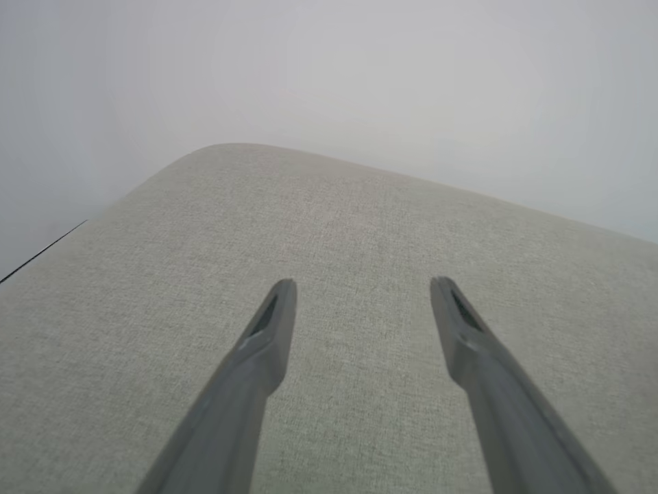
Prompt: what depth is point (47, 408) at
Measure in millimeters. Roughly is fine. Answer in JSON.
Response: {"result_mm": 174}

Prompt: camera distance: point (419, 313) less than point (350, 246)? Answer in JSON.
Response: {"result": true}

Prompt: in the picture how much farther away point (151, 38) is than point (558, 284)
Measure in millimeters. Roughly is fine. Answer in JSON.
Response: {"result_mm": 264}

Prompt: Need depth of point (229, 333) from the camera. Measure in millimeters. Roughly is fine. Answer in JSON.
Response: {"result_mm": 212}

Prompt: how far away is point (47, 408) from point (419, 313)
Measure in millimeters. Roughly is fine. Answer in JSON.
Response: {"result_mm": 211}

